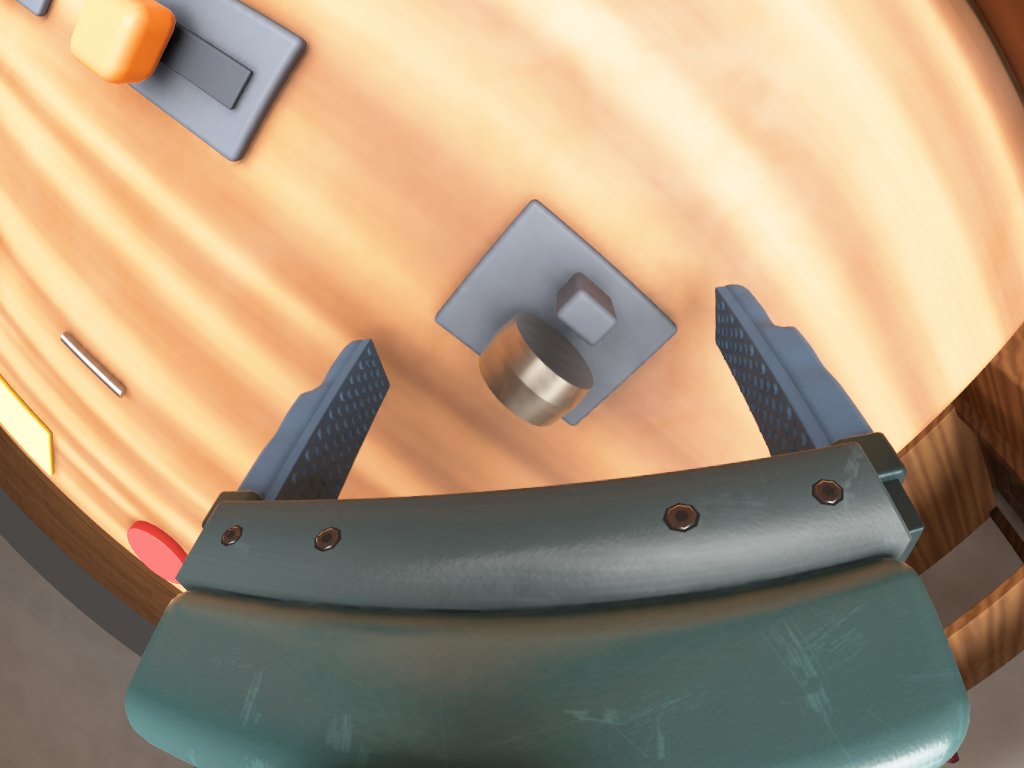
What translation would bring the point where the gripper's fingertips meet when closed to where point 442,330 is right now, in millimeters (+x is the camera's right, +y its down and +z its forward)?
(-35, -5, 24)

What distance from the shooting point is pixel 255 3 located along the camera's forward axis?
11.8 centimetres

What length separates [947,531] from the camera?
1.106 m

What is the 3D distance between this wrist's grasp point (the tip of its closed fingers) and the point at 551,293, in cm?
1.8

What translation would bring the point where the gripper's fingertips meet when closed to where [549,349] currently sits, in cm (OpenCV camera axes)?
(0.2, 0.4, -0.8)

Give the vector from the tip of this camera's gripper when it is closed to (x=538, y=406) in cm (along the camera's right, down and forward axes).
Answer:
(-0.2, 2.1, -1.3)

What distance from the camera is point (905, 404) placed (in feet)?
0.561

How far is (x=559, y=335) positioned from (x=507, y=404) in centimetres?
3.4

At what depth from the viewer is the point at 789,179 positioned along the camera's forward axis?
5.34 inches

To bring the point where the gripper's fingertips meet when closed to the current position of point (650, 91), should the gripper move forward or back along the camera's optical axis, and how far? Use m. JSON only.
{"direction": "back", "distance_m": 0.023}

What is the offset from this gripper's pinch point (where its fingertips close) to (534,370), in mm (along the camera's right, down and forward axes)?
(-3, 11, -18)

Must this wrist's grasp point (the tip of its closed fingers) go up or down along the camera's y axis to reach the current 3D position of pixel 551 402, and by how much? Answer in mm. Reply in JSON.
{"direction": "down", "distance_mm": 20}

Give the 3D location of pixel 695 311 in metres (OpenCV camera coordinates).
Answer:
(0.066, -0.026, 0.163)

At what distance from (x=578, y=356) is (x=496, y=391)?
0.033 metres

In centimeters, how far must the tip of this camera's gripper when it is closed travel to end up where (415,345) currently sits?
5.4

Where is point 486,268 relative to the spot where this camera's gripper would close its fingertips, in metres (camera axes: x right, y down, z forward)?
(-0.018, -0.024, 0.005)

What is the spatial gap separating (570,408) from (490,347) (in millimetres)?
30

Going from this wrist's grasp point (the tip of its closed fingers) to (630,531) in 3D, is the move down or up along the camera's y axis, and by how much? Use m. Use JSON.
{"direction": "down", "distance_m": 0.033}

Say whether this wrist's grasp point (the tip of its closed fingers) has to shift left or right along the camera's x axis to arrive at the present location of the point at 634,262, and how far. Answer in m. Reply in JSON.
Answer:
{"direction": "right", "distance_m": 0.032}

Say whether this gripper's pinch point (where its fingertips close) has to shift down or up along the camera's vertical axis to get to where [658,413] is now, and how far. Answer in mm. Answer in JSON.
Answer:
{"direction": "down", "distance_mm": 26}
